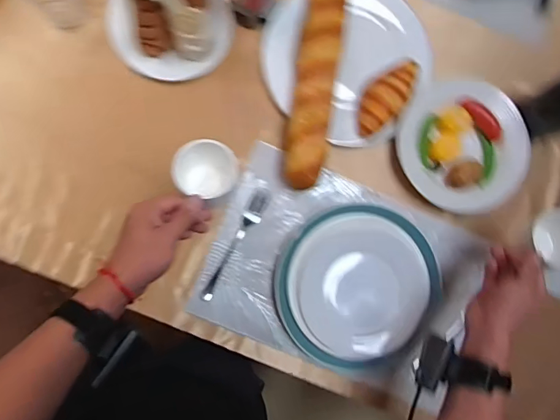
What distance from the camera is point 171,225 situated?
519 mm

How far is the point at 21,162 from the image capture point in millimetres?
751

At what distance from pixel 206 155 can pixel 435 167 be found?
0.428 meters

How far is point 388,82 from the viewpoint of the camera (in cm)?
75.7

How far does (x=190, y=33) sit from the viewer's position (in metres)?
0.696

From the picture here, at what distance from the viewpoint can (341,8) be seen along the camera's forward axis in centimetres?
75.8

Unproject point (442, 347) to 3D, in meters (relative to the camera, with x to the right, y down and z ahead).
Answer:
(0.203, 0.172, 0.583)

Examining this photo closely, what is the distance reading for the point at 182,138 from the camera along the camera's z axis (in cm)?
76.5

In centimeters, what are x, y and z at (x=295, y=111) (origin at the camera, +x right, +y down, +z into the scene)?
(2.5, -15.8, 74.9)

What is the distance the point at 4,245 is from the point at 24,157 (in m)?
0.146

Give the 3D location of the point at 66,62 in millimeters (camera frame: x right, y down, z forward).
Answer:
(-342, -237, 747)

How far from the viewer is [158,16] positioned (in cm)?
68.9

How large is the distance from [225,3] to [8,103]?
381mm

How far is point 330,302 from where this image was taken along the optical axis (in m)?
0.769

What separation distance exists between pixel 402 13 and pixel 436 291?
46.5 centimetres

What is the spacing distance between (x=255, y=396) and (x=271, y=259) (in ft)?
0.702

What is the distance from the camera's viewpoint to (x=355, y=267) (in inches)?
30.58

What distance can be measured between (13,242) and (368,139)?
0.599m
